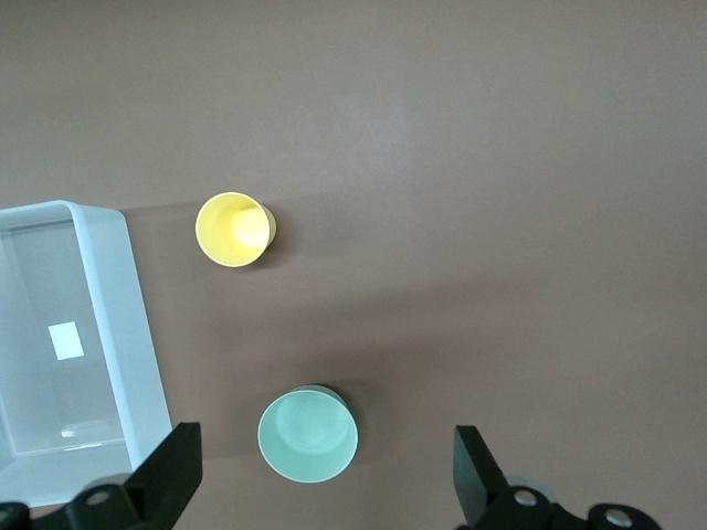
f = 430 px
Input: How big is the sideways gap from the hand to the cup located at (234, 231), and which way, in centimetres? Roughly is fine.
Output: For the cup located at (234, 231): 14 centimetres left.
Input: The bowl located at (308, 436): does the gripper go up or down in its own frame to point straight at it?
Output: Move down.
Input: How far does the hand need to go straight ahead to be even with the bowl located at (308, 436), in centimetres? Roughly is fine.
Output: Still 39 centimetres.
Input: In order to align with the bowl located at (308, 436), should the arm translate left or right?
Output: That's left.
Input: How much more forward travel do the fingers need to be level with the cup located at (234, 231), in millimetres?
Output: Looks like 365 millimetres.
